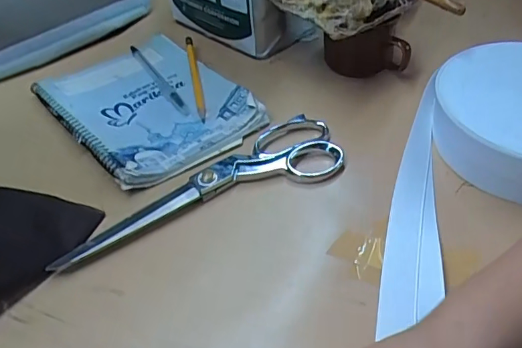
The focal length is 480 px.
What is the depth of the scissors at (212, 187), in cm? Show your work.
Edges: (46, 268), (344, 163)
Physical span across the line of sight ≈ 26.1 cm
Span in the image = √((344 − 46)² + (268 − 163)²) = 316 px
Distance = focal length × physical span / span in the image = 480 × 26.1 / 316 = 39.6 cm
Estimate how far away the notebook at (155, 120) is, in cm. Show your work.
Edges: (32, 86), (268, 121)
Physical span across the line of sight ≈ 23.4 cm
Span in the image = √((268 − 32)² + (121 − 86)²) = 239 px
Distance = focal length × physical span / span in the image = 480 × 23.4 / 239 = 47.0 cm
